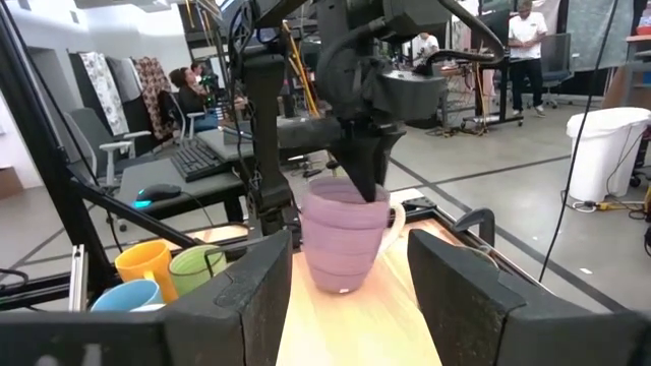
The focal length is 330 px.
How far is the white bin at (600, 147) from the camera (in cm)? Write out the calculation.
True span: about 68.6 cm
Edges: (593, 200), (622, 107)
Span in pixels = sqrt((622 - 593)^2 + (200 - 107)^2) = 97 px
Distance from the camera = focal length * true span / span in pixels = 330 * 68.6 / 97 = 233.4 cm
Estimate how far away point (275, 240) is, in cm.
9.6
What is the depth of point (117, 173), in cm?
292.7
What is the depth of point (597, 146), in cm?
219.0
